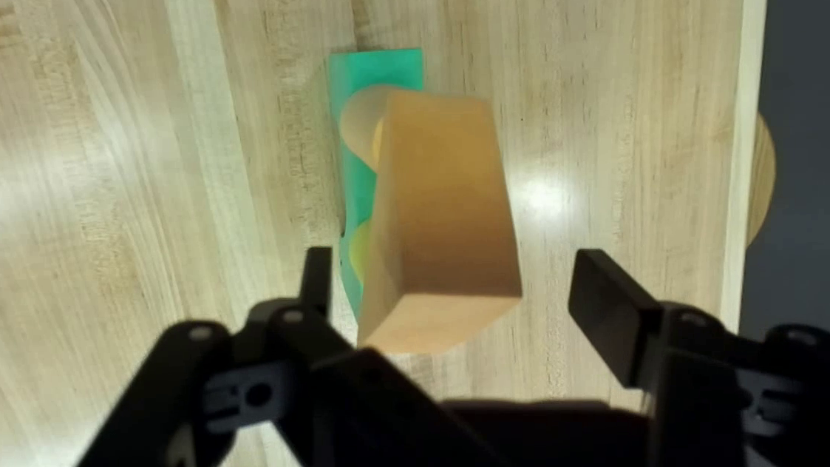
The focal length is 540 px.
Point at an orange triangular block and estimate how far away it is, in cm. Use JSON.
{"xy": [449, 192], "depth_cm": 16.7}
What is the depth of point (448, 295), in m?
0.152
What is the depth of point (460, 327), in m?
0.174
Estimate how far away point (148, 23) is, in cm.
30.7
